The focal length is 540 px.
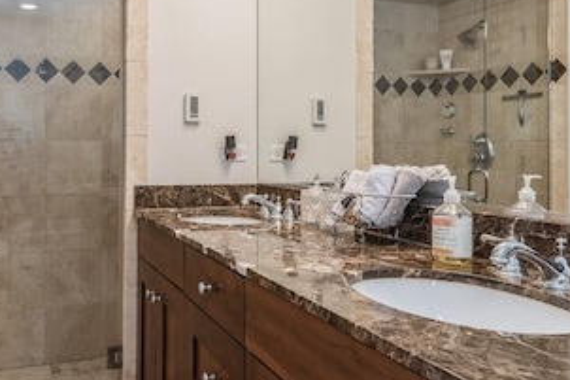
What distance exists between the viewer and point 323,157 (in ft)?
6.79

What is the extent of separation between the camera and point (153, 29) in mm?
2163

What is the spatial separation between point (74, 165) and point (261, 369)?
1.70 meters

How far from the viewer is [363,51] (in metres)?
1.85

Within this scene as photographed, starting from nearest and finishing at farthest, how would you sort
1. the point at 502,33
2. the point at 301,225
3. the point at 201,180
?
the point at 502,33
the point at 301,225
the point at 201,180

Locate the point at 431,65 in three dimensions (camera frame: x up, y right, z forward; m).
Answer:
(0.36, 0.40, 1.61)

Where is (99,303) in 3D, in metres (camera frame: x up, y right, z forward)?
(-0.51, -0.85, 2.37)

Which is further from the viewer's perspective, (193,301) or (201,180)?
(201,180)

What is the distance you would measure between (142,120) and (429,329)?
64.6 inches

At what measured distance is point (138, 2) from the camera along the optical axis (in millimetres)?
2123

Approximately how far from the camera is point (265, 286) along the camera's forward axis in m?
1.08

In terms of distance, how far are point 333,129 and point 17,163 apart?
5.03 ft

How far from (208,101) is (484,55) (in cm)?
120

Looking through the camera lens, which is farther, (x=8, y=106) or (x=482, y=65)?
(x=8, y=106)

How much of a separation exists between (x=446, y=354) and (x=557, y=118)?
751 mm

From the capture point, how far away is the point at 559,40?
4.04 ft

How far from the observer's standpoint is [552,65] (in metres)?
1.25

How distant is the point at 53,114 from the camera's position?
2433mm

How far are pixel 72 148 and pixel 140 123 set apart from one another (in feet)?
1.66

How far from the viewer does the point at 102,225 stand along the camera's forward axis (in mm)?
2370

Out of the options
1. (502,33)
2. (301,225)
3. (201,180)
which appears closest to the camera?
(502,33)

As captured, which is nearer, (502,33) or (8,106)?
(502,33)

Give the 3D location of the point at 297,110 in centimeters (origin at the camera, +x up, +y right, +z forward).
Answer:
(32, 3, 219)
